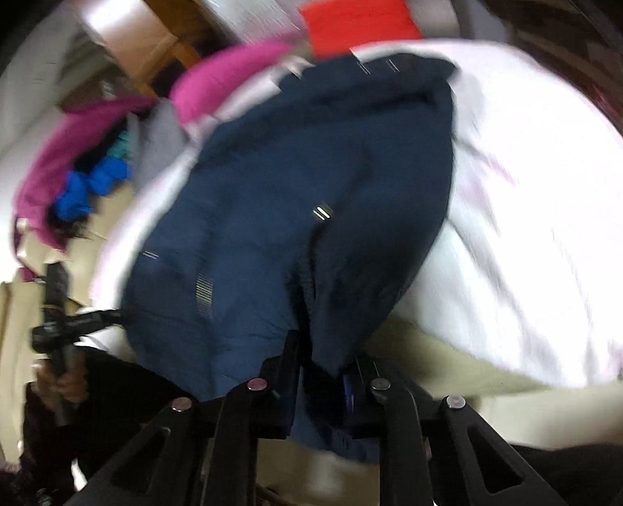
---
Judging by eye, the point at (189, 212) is 10.7 inches from the camera.
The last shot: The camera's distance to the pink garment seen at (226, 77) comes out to 22.1 inches.
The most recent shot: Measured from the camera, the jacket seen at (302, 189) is 7.5 inches away.
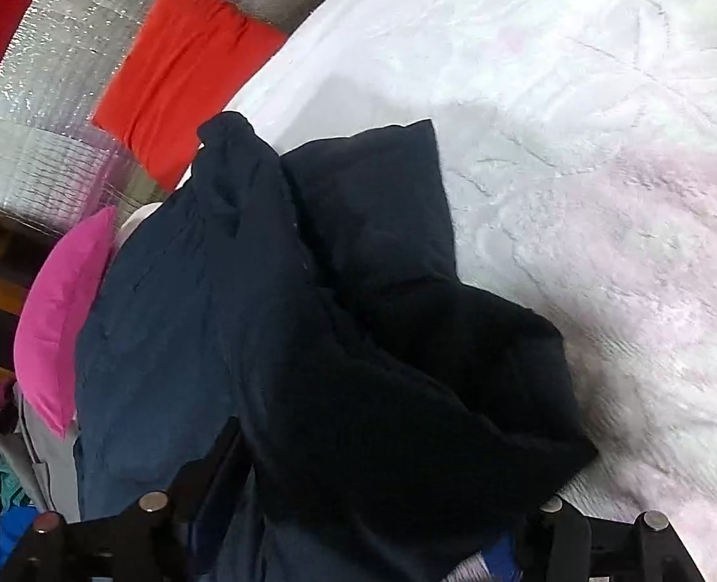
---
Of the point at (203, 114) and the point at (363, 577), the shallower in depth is the point at (363, 577).
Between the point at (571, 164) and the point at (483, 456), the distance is 4.8 inches.
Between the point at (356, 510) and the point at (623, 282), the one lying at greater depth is the point at (623, 282).
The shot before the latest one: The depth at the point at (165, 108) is 28.7 inches.
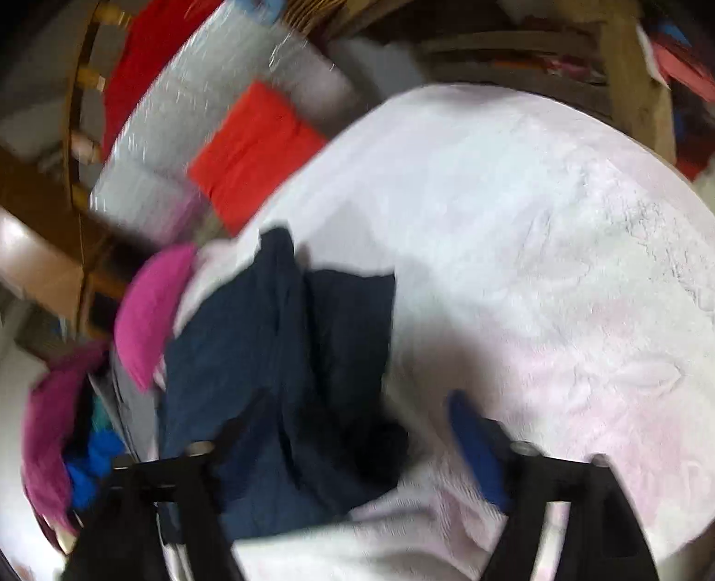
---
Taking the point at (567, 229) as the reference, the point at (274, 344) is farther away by 2.7 inches.
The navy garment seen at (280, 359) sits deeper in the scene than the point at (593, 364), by 3.5 inches.
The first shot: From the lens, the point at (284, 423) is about 2.3 inches away.
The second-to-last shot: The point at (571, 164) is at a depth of 5.4 inches.
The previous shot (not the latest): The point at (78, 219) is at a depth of 34.3 inches.
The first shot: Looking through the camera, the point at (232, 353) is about 6.8 inches away.
